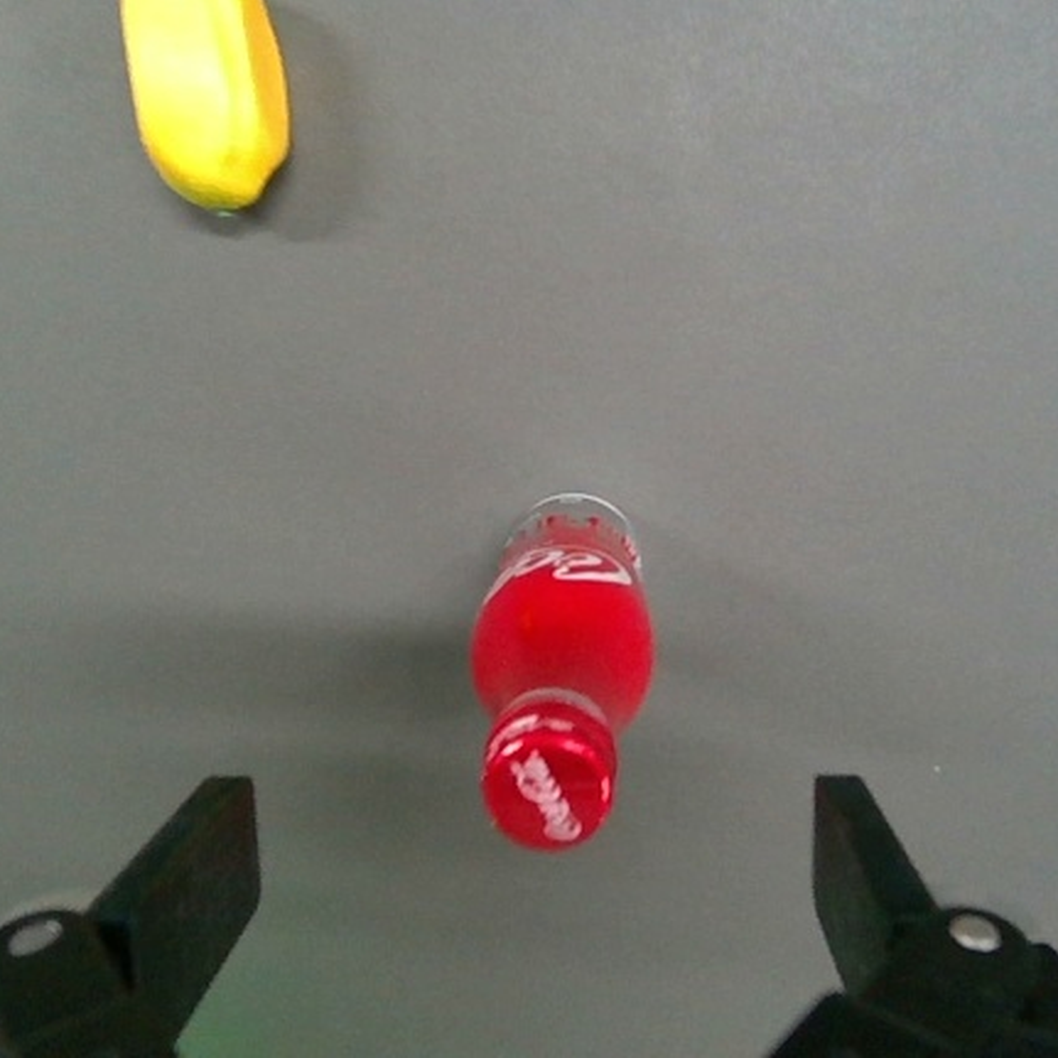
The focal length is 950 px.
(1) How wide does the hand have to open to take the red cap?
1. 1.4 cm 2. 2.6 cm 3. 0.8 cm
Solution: 2. 2.6 cm
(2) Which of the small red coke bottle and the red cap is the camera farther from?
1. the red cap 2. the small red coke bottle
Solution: 2. the small red coke bottle
